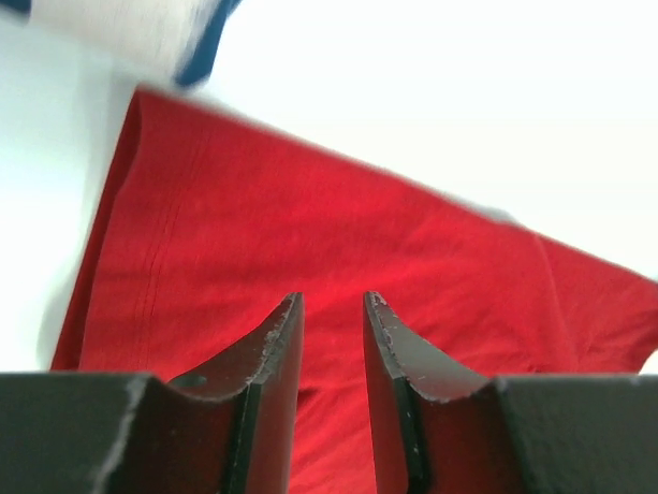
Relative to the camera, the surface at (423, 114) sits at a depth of 22.3 cm.
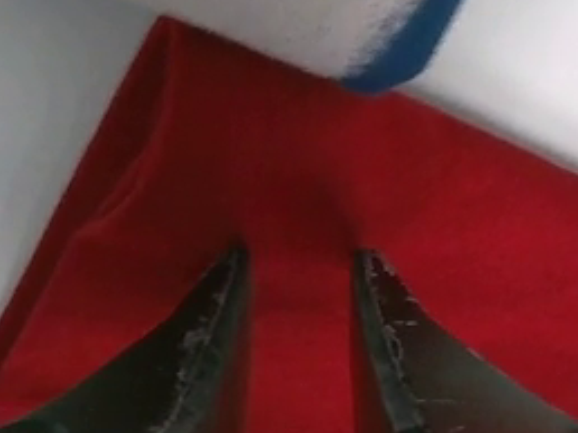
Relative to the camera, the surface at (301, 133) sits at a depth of 14.1 cm.
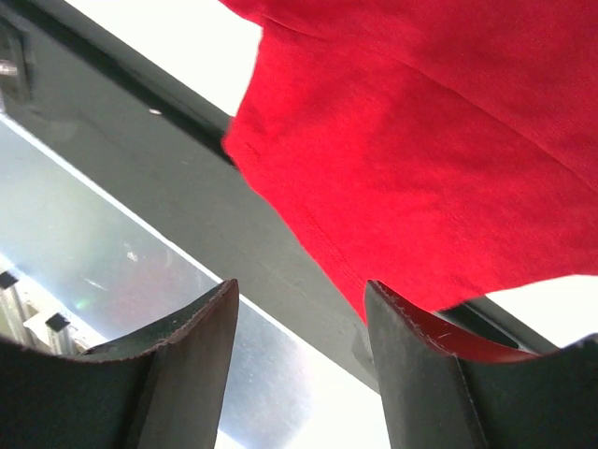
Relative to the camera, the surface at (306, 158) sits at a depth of 22.2 cm.
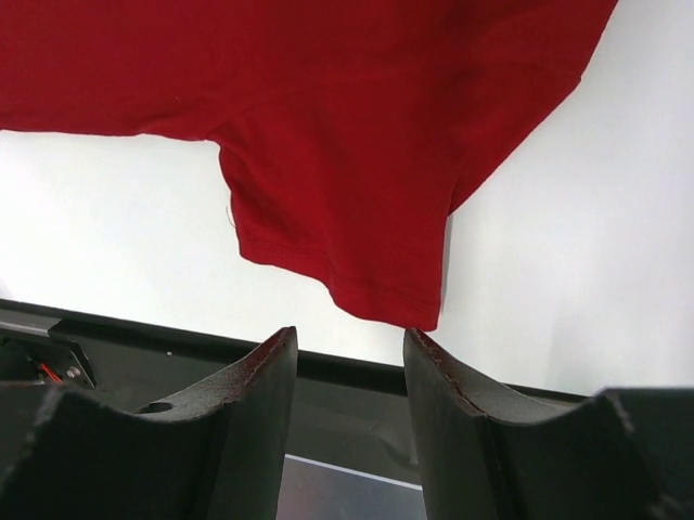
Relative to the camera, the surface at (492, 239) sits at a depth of 27.5 cm.
